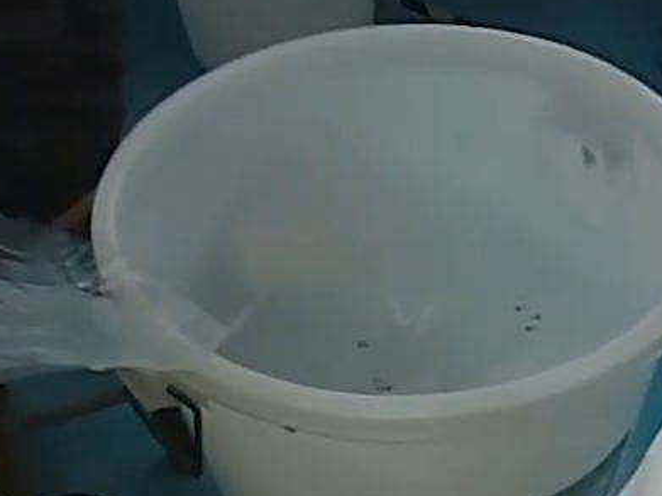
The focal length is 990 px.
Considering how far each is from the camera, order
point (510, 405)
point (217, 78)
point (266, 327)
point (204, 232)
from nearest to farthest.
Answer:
point (510, 405) → point (217, 78) → point (204, 232) → point (266, 327)

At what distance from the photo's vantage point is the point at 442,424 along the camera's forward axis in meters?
0.630

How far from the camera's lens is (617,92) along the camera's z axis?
927mm

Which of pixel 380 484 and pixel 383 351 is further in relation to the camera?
pixel 383 351

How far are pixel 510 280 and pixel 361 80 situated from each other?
0.302 m

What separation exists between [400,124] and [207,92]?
7.59 inches

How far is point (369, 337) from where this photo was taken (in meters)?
1.207

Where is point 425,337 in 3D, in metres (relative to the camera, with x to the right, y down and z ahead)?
(0.116, 0.110, 1.198)

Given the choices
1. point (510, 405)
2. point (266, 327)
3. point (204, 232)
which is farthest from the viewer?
point (266, 327)

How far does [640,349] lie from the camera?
2.187 ft

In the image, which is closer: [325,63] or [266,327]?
[325,63]

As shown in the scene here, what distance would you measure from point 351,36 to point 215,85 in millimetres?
137

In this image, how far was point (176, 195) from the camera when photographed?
1019 mm

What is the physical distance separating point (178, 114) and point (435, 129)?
0.832 ft

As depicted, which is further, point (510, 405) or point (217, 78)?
point (217, 78)

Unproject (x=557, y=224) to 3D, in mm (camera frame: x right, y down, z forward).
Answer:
(242, -25, 1042)

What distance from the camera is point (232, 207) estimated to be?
1051 mm

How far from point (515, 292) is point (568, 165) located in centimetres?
18.8

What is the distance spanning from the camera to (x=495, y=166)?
100.0 cm

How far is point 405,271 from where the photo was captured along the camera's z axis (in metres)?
1.129

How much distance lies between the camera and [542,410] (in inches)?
25.48

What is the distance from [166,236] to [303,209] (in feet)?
0.487

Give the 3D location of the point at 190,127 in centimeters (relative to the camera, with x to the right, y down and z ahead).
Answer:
(-13.5, -11.6, 96.8)
